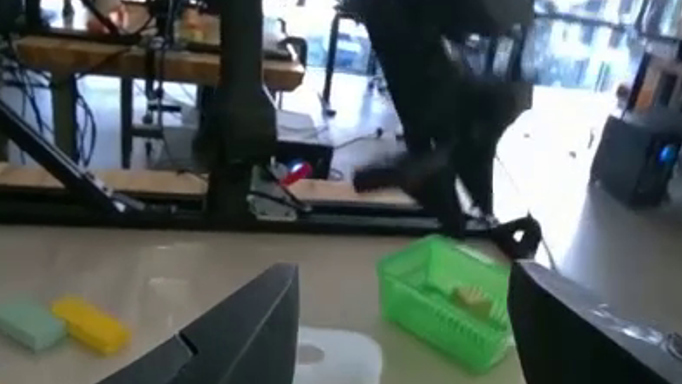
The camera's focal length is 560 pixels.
1. Along the viewing direction, how far away is pixel (526,26)? No need to be exact.
The depth is 375 millimeters.
2. Estimate how far from the lens pixel (151,331) is. No need to be exact.
About 514 millimeters from the camera.
3. Pixel (677,75): more than 7600 millimeters from the lens or not?
Nope.
